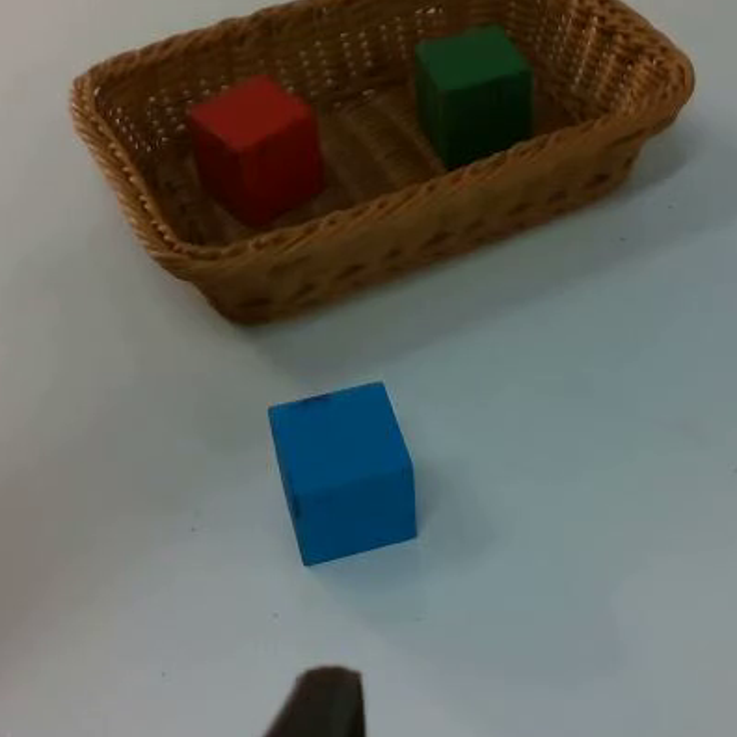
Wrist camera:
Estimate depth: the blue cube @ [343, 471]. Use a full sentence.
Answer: By my estimate, the blue cube @ [343, 471] is 441mm from the camera.
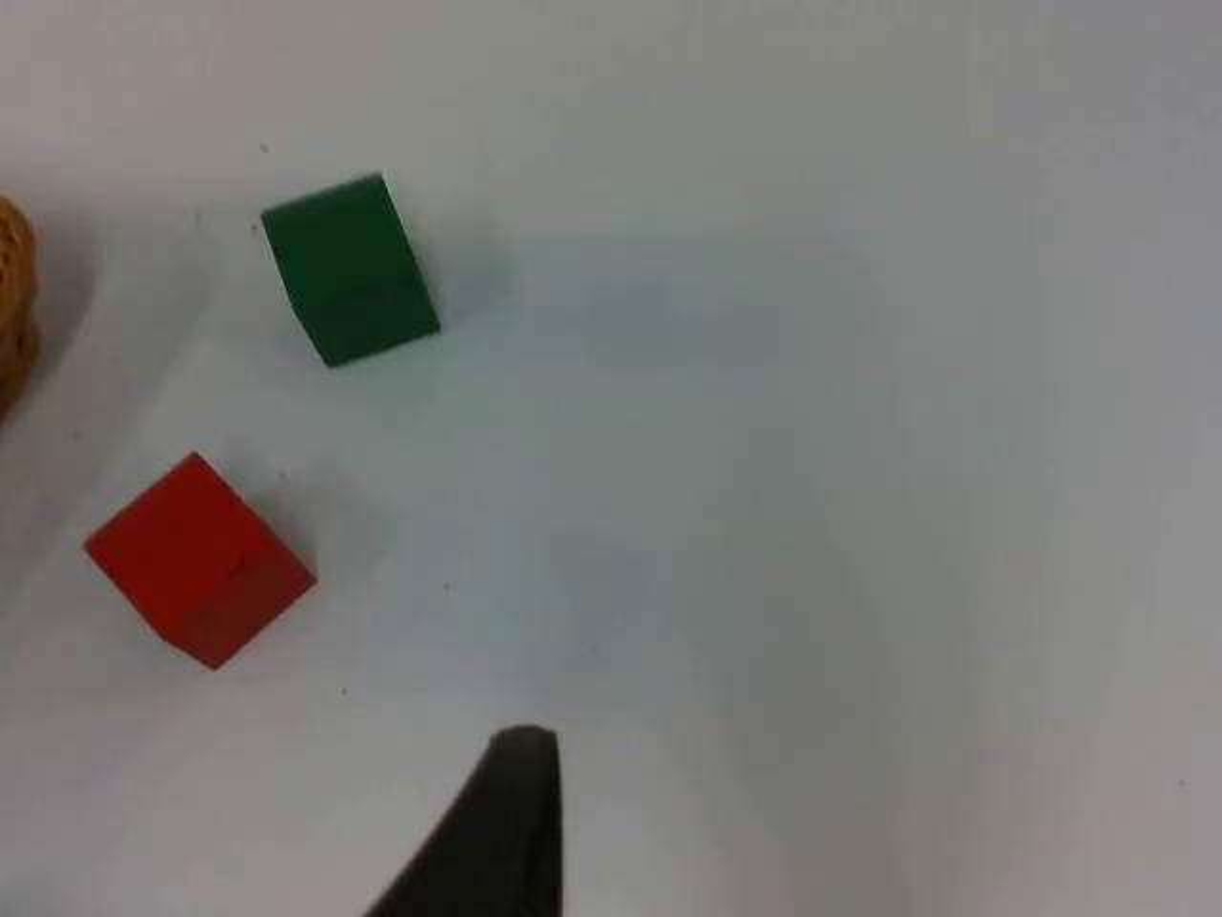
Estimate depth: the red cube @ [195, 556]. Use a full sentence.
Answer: By my estimate, the red cube @ [195, 556] is 398mm from the camera.
